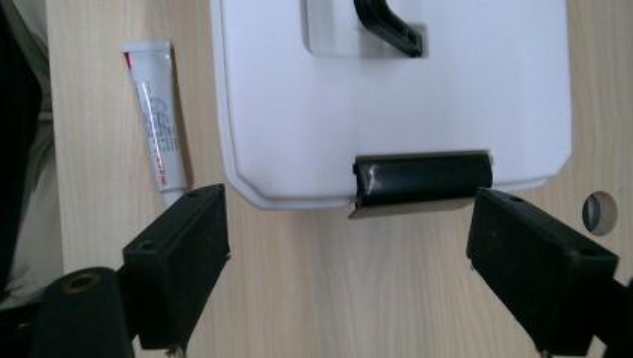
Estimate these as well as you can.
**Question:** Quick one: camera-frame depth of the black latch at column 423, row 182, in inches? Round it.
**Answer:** 6 in

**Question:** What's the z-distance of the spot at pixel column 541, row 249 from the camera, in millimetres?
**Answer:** 72 mm

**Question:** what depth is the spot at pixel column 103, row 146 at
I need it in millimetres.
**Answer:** 251 mm

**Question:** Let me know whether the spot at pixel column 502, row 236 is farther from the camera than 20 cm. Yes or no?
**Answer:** no

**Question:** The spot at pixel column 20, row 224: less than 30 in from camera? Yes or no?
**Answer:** yes

